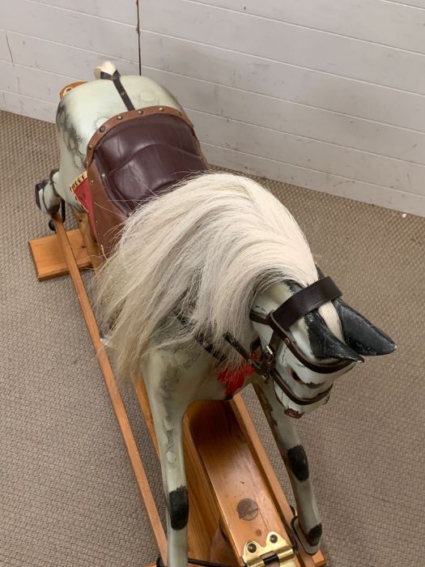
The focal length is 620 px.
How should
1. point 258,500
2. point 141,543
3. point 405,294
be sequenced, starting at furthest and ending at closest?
point 405,294 → point 141,543 → point 258,500

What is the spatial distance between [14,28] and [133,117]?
101 centimetres

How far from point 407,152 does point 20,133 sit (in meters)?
1.35

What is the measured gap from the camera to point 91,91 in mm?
1336

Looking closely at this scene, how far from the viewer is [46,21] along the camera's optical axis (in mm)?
1934

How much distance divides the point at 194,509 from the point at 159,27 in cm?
134

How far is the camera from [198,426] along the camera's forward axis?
125 centimetres

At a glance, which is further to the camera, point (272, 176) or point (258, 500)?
point (272, 176)

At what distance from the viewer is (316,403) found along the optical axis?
884 millimetres

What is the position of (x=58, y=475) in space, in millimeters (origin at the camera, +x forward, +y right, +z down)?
(1646, -409, 509)

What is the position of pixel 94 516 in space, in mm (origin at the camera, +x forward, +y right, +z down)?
(1602, -306, 602)

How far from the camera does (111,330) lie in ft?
3.82

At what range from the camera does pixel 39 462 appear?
1.66m

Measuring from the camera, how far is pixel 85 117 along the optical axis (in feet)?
4.27

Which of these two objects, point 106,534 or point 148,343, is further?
point 106,534

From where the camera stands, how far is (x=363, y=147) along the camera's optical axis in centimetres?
203

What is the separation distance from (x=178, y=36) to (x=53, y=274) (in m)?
0.81

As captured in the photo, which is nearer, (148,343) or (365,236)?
(148,343)

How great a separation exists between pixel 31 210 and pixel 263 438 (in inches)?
41.8

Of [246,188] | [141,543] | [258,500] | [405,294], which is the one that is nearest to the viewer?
[246,188]

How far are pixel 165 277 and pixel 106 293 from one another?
0.67 ft

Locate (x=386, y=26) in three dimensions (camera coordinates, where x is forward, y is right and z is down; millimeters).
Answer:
(1679, 472, -697)

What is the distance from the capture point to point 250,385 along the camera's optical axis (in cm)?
178
